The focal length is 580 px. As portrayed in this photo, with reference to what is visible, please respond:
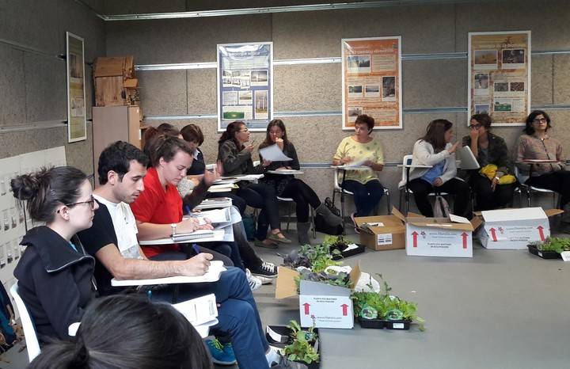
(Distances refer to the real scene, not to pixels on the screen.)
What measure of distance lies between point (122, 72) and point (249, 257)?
3.18 m

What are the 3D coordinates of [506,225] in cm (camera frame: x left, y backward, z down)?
(-208, -546, 38)

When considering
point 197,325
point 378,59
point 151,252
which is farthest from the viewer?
point 378,59

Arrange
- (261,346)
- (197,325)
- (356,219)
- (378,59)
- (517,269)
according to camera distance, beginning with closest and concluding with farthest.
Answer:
1. (197,325)
2. (261,346)
3. (517,269)
4. (356,219)
5. (378,59)

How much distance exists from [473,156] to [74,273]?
16.0ft

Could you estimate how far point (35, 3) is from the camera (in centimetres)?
488

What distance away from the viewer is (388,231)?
549 cm

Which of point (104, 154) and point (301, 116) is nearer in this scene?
point (104, 154)

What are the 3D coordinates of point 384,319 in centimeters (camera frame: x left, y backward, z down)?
(-60, -348, 81)

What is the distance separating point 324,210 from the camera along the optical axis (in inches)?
239

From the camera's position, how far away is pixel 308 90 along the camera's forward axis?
6.86m

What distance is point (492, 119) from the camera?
21.9 ft

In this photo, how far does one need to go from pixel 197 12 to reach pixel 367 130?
2.44 m

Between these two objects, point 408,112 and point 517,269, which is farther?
point 408,112

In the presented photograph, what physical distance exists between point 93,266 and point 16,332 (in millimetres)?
1535

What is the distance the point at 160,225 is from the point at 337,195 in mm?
4002

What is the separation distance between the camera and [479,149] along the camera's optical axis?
6.53 meters

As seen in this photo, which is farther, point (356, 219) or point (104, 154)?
point (356, 219)

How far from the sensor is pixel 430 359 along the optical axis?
304cm

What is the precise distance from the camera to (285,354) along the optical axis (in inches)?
114

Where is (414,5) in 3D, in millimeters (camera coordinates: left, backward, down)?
(-1488, -6676, -2053)

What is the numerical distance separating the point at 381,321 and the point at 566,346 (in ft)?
3.29

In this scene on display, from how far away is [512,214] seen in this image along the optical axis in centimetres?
550
